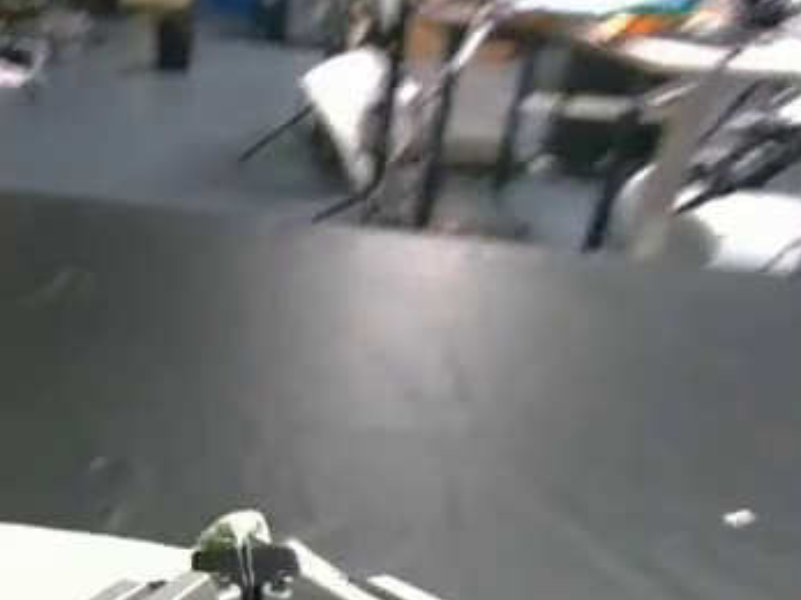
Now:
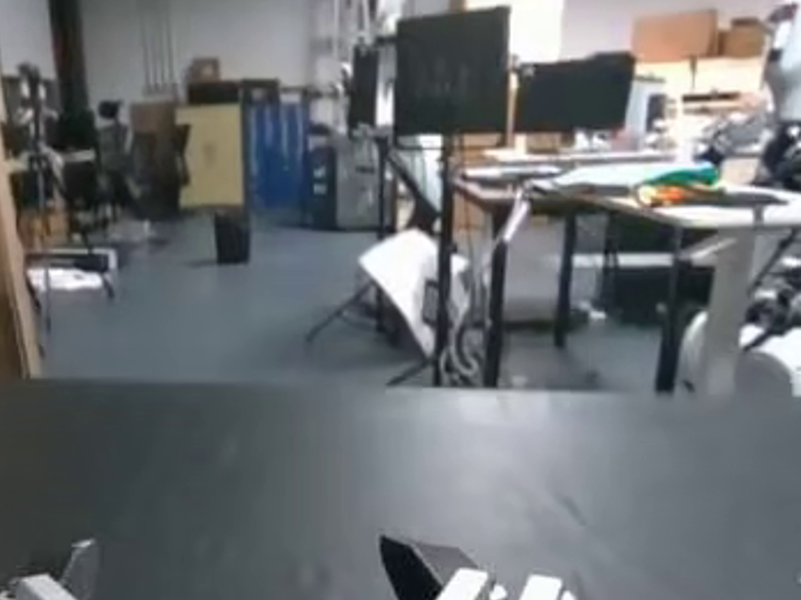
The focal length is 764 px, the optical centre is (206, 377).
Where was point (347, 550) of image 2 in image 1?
[168, 427]
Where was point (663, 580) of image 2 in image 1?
[553, 492]
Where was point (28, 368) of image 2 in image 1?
out of view
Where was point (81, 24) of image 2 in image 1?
out of view
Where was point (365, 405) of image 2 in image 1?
[244, 237]
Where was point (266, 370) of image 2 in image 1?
[193, 191]
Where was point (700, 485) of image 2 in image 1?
[617, 368]
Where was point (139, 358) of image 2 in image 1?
[58, 168]
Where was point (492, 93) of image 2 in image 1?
out of view
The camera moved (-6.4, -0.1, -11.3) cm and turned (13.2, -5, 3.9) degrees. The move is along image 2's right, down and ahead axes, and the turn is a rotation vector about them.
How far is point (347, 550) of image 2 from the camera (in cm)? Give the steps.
Same point in image 1: (168, 427)
Lens distortion: small
Without the rotation = (168, 427) rotated by (-13.2, 5, -3.9) degrees = (245, 610)
Parallax in x = 245 − 347 = -102 px
Pixels from centre = 245 − 206 = 39 px
Depth = (focal length × move right − pixels from centre × move ahead) / parallax = (764 × (-6.4) − 39 × (-11.3)) / (-102) = (-4889.6 − (-440.7)) / (-102) = -4448.9 / (-102) = 43.6 cm
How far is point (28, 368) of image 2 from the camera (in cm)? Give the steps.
Same point in image 1: out of view, so can't triangulate
Depth by eye ≈ 122.3 cm
